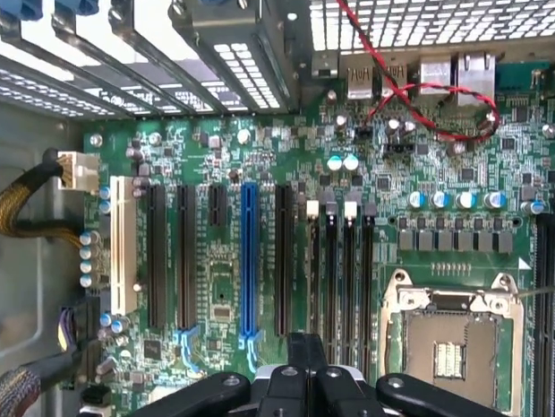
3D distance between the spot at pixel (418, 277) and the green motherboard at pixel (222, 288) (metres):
0.118
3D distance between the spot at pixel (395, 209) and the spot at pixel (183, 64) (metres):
0.136
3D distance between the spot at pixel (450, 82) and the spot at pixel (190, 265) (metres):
0.177
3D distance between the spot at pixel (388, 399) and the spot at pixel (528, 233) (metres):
0.151
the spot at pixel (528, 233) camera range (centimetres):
19.3
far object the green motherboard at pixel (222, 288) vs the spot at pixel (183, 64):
green motherboard at pixel (222, 288)
